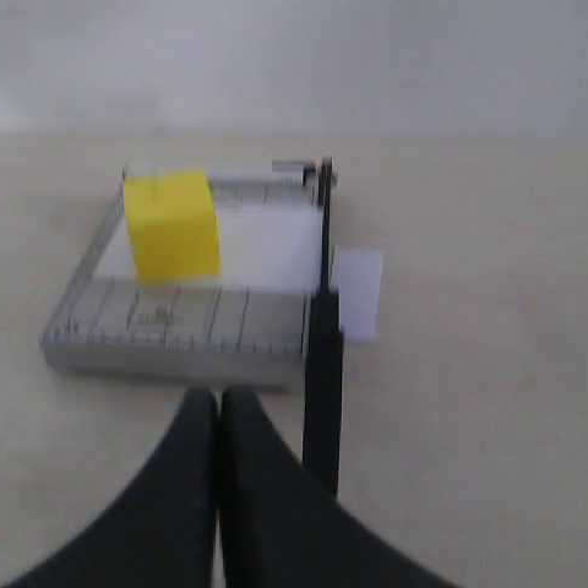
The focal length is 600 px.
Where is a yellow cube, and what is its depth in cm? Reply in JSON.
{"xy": [169, 208], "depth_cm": 40.7}
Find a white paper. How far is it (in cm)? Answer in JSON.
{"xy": [358, 268], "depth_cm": 48.7}
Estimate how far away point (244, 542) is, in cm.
7.2
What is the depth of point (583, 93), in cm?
57.3
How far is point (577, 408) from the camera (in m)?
0.371
